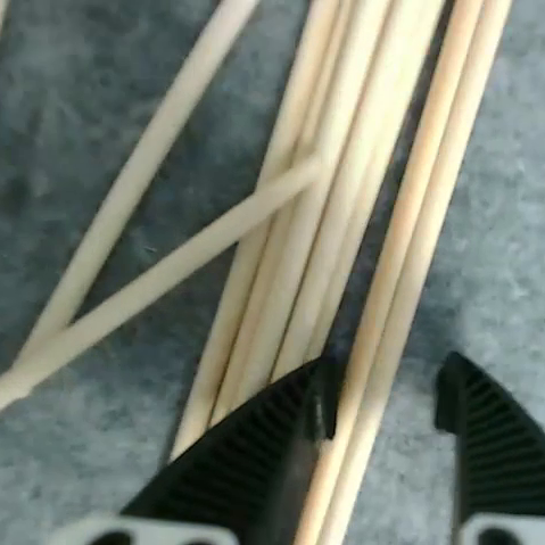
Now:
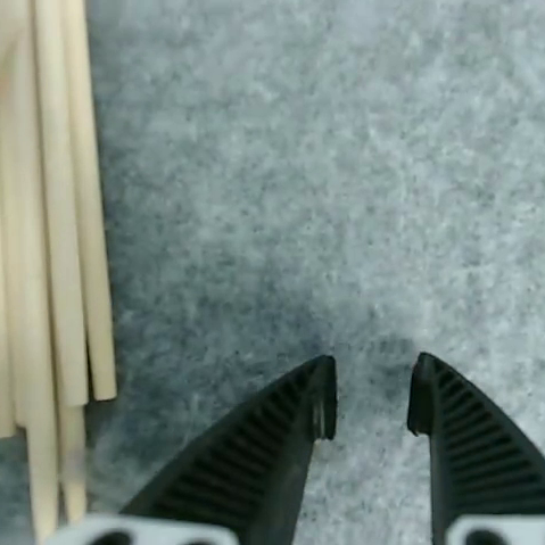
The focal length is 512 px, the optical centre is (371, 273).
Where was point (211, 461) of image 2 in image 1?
on the gripper
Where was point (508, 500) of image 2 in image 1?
on the gripper
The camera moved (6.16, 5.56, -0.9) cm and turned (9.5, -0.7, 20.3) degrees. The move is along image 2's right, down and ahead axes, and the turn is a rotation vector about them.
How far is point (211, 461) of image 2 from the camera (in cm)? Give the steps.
Match in image 1: it moves with the camera, so can't triangulate
Estimated depth ~ 8.9 cm
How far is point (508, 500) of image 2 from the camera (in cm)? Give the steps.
Match in image 1: it moves with the camera, so can't triangulate
Estimated depth ~ 8.2 cm
